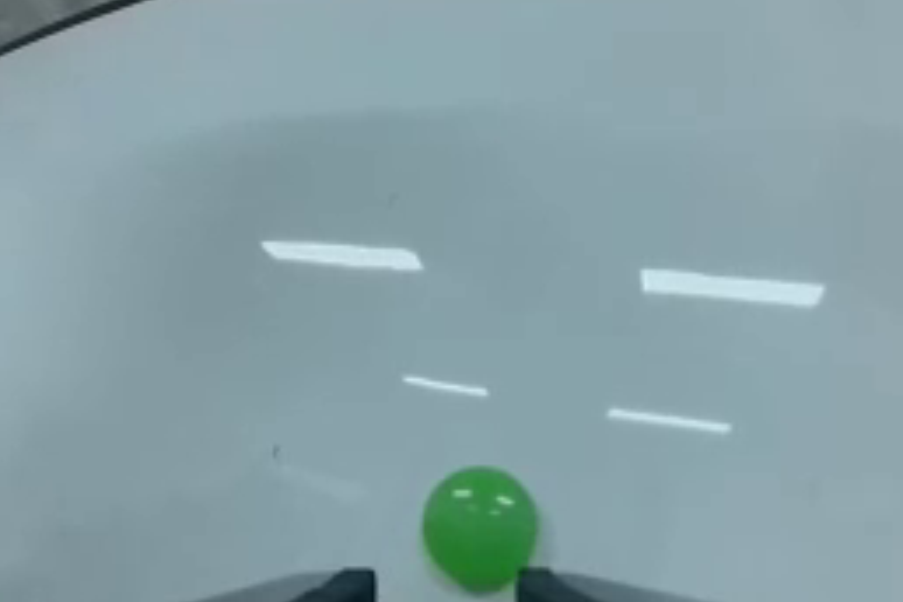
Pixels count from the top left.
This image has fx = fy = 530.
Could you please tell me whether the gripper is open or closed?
It is open.
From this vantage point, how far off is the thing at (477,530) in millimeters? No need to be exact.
About 128 mm.
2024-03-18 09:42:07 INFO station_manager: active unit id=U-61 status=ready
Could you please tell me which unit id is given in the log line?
U-61
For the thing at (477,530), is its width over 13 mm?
Yes.
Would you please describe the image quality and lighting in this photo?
The image is somewhat soft and blurry, with bright reflections of overhead lights on the glossy surface.
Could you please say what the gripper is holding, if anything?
The gripper doesn't appear to be holding anything, though a rounded green object lies just ahead, near the gap between its fingertips.
